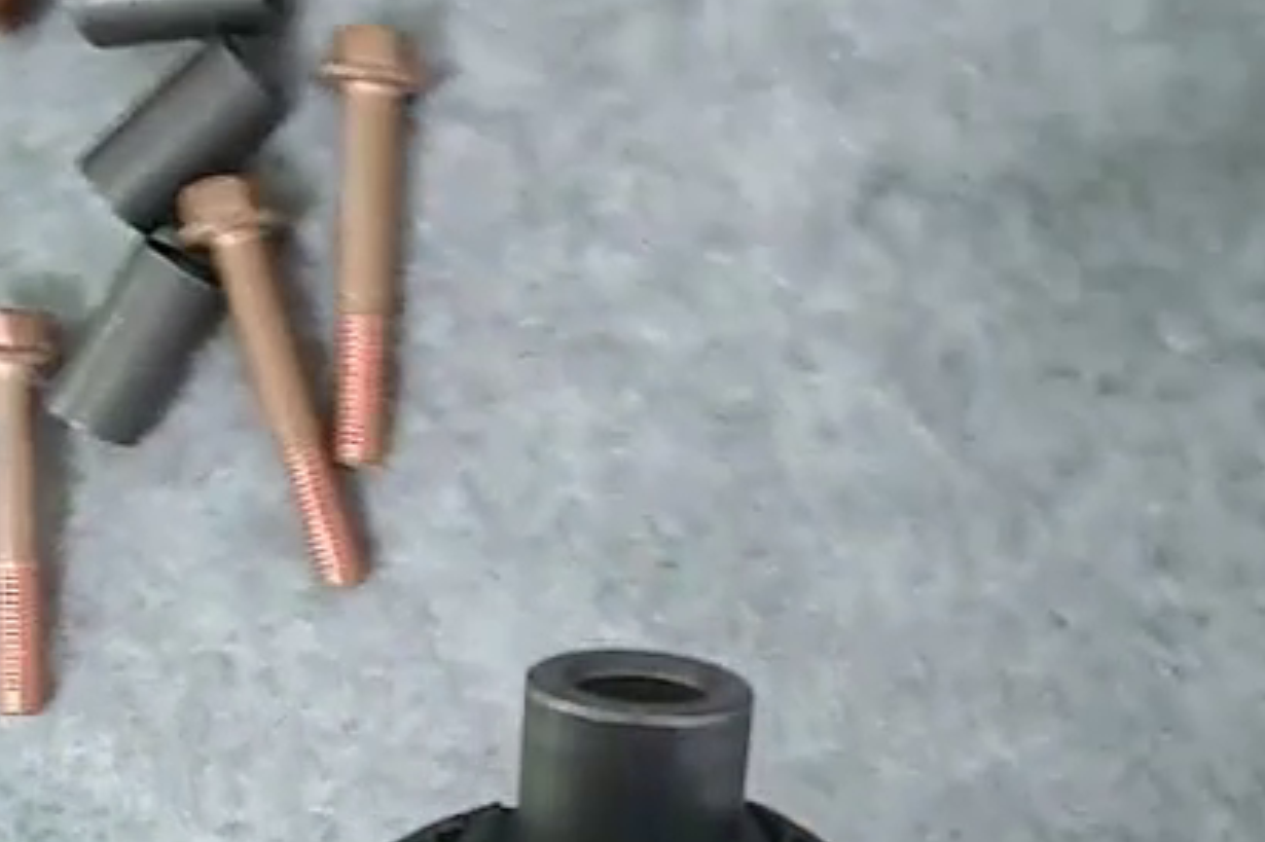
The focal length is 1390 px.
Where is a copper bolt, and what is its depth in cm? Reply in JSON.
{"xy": [223, 217], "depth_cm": 24.0}
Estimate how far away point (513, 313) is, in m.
0.252
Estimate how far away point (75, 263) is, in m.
0.260
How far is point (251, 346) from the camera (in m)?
0.247
